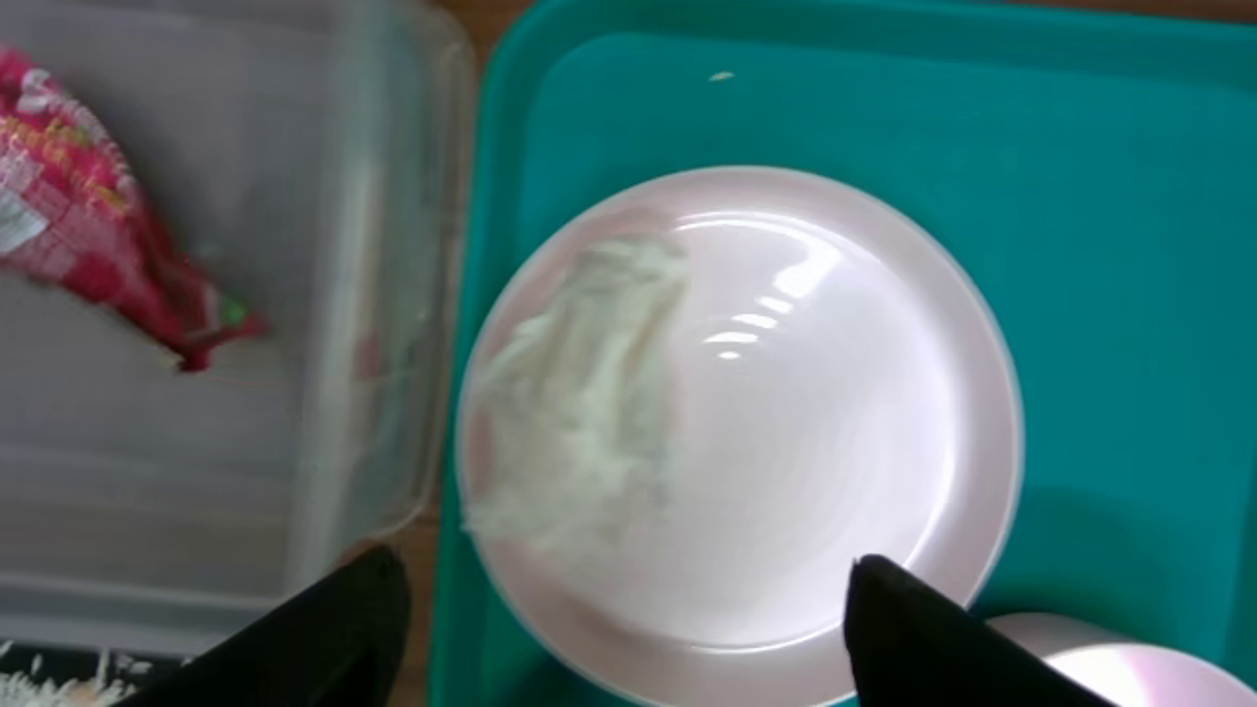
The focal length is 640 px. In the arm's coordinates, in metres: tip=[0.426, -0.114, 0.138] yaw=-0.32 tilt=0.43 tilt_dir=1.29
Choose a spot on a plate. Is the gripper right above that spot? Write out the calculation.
Plate: pixel (849, 403)
Where the gripper would land: (634, 436)
Offset right in the image ≈ 0.077 m
Offset up in the image ≈ 0.013 m
Image right, in the arm's axes = (cos(yaw), sin(yaw)) = (cos(-0.32), sin(-0.32)) = (0.949, -0.315)
Image up, in the arm's axes = (-sin(yaw), cos(yaw)) = (0.315, 0.949)
Move = offset right × image right + offset up × image up = 0.077 × (0.949, -0.315) + 0.013 × (0.315, 0.949) = (0.077, -0.012) m
Goal = tip + move = (0.426, -0.114) + (0.077, -0.012) = (0.503, -0.126) m
Distance to move = √(0.077² + (-0.012)²) = 0.078 m
Lined up (within 0.02 m)? 0.078 ≥ 0.02, so no
